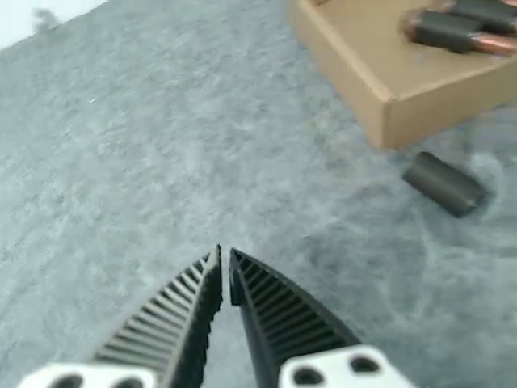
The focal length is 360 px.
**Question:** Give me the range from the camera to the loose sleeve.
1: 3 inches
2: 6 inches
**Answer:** 2: 6 inches

